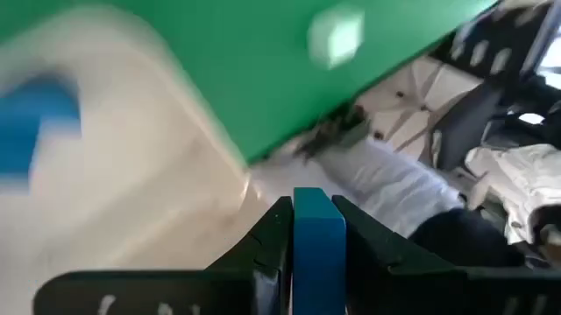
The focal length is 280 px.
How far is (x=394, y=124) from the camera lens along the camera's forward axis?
6.240 ft

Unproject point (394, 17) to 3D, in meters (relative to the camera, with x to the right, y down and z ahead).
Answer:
(0.118, -0.151, 0.296)

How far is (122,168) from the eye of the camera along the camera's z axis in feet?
0.754

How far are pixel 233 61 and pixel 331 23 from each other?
0.302 ft

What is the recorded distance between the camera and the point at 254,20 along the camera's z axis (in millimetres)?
221

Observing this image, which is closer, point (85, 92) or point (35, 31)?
point (35, 31)

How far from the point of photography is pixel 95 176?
22.1 centimetres

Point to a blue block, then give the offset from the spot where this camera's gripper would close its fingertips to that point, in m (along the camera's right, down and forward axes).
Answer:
[317,235], offset (-0.001, 0.001, -0.036)

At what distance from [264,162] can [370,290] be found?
26.6 cm

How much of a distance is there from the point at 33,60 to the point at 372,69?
0.302 meters

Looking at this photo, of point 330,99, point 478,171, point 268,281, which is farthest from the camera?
point 478,171

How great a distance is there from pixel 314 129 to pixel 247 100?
0.097 m

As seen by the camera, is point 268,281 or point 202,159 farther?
point 202,159

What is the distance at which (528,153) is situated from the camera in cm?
148.5

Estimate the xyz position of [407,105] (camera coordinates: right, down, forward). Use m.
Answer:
(0.803, -0.355, 1.827)

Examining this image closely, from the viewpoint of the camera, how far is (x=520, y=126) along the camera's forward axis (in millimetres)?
1627

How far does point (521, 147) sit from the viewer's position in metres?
1.521

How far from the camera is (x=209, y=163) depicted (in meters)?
0.279
